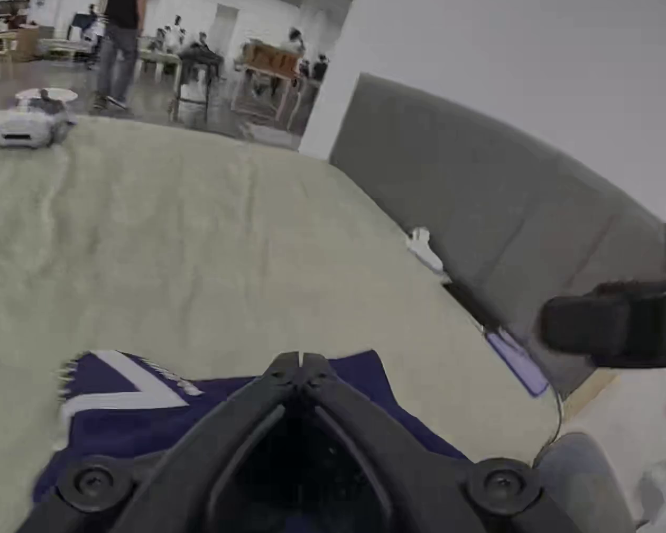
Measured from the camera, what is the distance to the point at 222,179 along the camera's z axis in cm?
63.7

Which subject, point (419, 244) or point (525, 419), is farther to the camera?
point (419, 244)

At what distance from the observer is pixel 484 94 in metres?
0.645

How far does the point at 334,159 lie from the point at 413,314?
793 mm

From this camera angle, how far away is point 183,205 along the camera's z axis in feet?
1.607

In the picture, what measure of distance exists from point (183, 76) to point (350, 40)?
2042mm

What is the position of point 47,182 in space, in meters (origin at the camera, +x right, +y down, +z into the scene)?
(-0.507, -0.136, 0.355)

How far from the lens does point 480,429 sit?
0.354 metres

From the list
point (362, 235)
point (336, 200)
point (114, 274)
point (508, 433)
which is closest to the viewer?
point (114, 274)

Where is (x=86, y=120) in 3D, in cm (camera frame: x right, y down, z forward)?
(-73.6, -42.1, 61.8)

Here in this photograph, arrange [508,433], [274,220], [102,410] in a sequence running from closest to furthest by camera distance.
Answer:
1. [102,410]
2. [508,433]
3. [274,220]

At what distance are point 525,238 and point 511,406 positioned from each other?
0.327 metres

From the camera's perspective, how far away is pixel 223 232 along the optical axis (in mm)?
481

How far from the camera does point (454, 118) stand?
672mm

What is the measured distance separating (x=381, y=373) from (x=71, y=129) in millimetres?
926

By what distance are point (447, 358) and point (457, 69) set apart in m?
0.782

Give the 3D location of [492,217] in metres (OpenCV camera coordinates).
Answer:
(0.357, -0.101, 0.606)

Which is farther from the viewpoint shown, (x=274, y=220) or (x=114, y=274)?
(x=274, y=220)

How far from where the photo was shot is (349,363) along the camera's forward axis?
1.200ft

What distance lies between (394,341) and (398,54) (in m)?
1.014

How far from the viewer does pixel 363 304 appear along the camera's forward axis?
482mm

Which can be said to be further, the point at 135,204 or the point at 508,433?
the point at 135,204

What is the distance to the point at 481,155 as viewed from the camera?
61.8 cm
